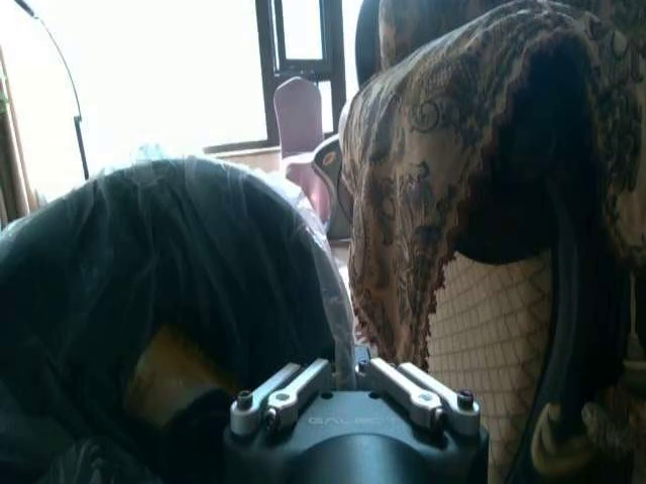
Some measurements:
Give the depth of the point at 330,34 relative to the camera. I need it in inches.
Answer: Around 105.5 in.
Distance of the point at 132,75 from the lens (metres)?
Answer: The point at 132,75 sits about 2.584 m away.
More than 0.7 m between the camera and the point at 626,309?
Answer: No.
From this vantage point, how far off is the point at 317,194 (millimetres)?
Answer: 2363 mm, roughly.
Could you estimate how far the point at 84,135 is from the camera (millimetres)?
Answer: Roughly 2643 mm from the viewpoint.
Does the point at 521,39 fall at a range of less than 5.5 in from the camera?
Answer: No.
